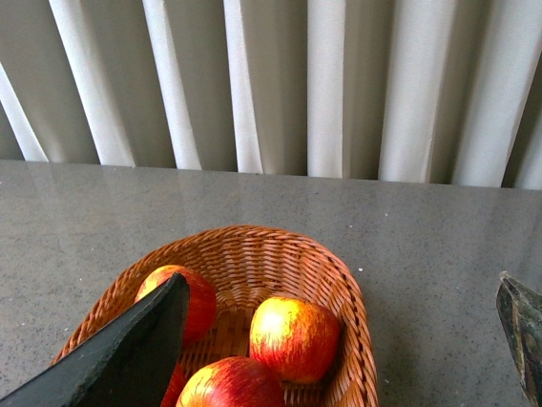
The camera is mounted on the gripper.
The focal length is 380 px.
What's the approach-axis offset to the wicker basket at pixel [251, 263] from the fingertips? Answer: approx. 26.4 centimetres
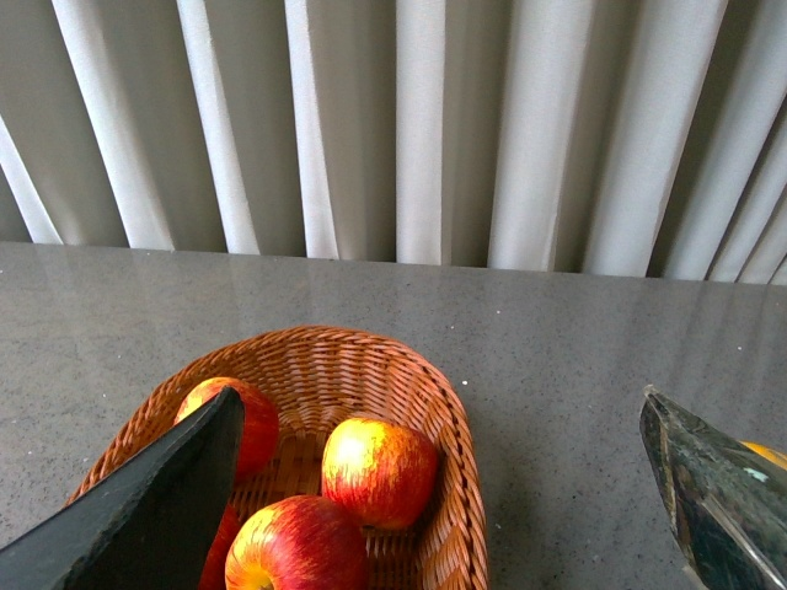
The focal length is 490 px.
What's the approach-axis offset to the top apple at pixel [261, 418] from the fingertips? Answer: approx. 17.7 centimetres
